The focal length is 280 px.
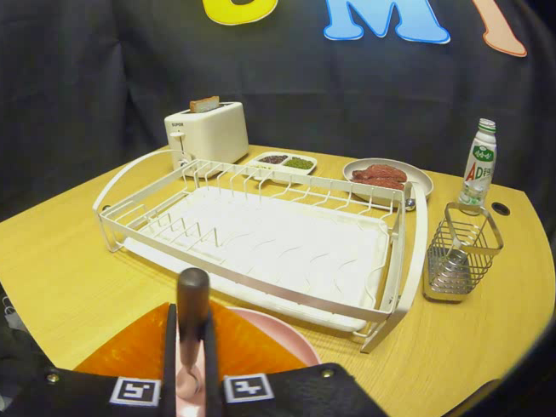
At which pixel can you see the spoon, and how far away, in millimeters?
[193,319], 108 millimeters

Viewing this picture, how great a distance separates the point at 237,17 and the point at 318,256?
813mm

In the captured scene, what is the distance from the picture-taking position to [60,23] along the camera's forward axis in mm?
560

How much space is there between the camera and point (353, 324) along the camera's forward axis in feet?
0.785

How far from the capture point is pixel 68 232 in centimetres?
37.4

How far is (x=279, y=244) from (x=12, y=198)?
97.2cm

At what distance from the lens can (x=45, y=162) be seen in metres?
0.737

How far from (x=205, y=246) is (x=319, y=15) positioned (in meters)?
0.738

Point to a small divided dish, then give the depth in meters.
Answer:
(285, 162), 0.681 meters

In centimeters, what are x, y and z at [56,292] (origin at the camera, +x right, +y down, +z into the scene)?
(-25.4, 12.5, 24.4)

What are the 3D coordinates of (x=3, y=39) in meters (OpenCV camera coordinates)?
(-0.840, -0.673, 0.404)

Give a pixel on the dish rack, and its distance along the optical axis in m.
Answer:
(265, 243), 0.374 m

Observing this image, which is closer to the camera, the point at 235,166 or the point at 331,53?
the point at 235,166

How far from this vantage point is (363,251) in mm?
360

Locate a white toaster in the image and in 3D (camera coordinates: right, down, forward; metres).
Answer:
[208,133], at (-0.145, -0.188, 0.571)

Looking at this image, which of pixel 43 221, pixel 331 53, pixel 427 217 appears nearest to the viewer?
pixel 427 217

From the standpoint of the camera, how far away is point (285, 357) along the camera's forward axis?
0.092m

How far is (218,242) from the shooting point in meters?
0.368

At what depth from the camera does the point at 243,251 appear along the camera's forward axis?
1.158 feet

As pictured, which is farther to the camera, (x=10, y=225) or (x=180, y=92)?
(x=180, y=92)

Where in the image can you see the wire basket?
(461, 251)

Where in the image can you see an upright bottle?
(478, 162)

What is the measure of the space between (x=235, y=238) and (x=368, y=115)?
1.802ft
